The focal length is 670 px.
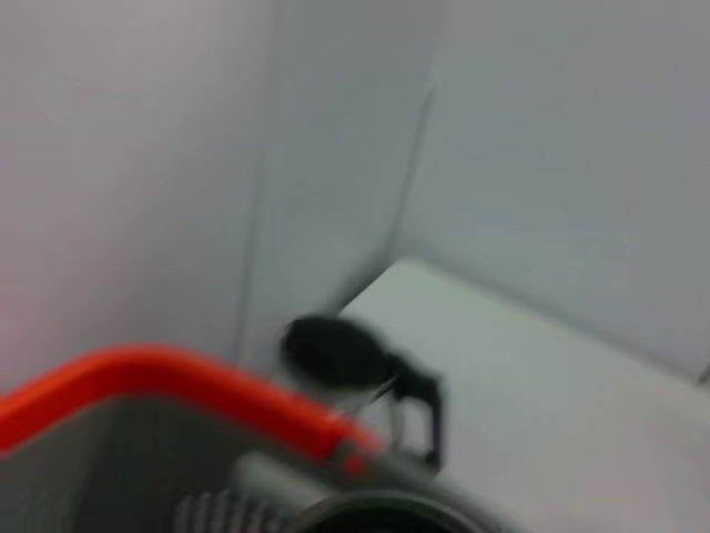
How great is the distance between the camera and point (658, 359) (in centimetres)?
77.7

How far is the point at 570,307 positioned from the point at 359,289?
0.252 meters

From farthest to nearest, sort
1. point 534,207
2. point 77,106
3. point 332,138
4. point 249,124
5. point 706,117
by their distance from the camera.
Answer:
point 534,207, point 706,117, point 332,138, point 249,124, point 77,106

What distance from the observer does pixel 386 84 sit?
0.633m

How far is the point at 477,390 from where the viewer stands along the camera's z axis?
657 mm

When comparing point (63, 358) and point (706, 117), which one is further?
point (706, 117)

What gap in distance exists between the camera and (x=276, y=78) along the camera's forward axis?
43.7 centimetres

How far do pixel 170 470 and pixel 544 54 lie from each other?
570 millimetres

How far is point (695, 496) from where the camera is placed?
598 millimetres

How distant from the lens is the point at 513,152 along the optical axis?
76.8cm

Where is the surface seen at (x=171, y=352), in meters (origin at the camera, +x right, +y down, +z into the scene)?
(-0.086, 0.040, 0.329)

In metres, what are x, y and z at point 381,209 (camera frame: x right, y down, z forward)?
(0.037, -0.069, 0.758)

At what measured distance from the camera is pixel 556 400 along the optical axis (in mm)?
670

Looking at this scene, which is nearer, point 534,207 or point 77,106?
point 77,106

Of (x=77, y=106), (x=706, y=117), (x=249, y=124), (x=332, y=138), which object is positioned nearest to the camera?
(x=77, y=106)

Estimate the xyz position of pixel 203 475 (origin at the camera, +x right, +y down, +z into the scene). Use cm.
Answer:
(-7.5, 10.7, 35.4)

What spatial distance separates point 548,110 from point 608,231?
0.489 ft

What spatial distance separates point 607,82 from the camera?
0.695 metres

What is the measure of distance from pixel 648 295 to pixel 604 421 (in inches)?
6.96

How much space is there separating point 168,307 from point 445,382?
0.326 m

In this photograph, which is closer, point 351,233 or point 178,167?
point 178,167

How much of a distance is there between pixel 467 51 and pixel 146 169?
500 millimetres

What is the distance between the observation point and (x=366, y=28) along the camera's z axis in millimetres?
541
